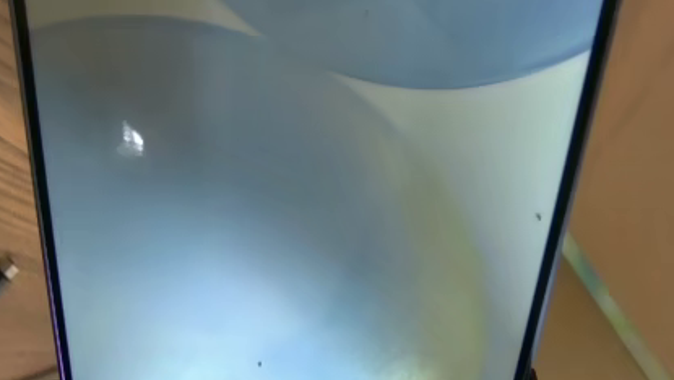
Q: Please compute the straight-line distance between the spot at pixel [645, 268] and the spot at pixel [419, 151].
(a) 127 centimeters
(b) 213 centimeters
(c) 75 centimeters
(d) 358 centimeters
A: c
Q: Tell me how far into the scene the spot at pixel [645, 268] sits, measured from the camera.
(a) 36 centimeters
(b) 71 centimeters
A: b
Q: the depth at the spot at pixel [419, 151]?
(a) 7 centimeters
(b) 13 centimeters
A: a
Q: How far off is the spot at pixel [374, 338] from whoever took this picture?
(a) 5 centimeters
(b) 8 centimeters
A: b
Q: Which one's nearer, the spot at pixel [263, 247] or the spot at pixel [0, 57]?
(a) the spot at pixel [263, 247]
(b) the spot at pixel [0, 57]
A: a
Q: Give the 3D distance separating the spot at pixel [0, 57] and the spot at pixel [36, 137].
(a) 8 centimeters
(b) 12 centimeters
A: b
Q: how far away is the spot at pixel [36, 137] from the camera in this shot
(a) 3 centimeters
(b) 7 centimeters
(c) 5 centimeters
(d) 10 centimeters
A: b
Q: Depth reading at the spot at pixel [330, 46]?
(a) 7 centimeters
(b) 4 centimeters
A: a
